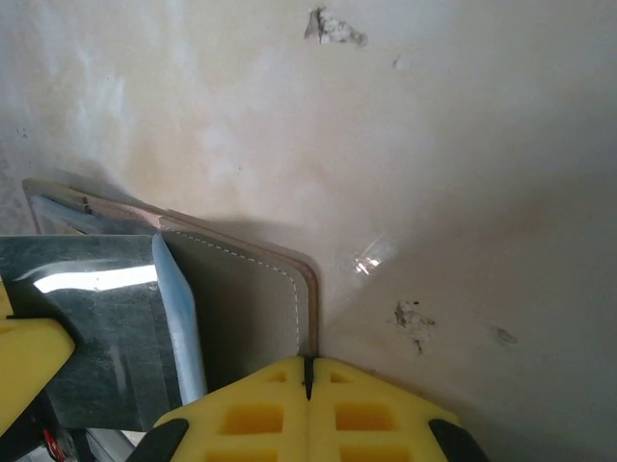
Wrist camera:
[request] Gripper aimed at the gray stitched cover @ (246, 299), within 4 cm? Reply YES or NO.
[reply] YES.
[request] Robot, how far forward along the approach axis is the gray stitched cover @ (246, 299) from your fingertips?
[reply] About 1.3 cm.
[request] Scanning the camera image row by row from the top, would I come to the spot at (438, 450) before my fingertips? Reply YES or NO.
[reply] NO.
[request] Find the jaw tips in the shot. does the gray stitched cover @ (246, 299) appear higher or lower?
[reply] Higher.
